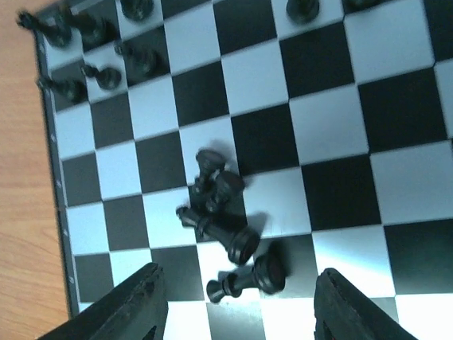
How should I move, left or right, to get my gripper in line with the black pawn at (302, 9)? right
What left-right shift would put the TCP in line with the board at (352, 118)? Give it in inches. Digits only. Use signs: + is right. 2
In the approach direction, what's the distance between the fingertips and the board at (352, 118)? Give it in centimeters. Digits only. 7
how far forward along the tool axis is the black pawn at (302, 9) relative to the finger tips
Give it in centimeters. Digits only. 9
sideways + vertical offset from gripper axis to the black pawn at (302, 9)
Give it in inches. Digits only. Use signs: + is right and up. (1, 3)
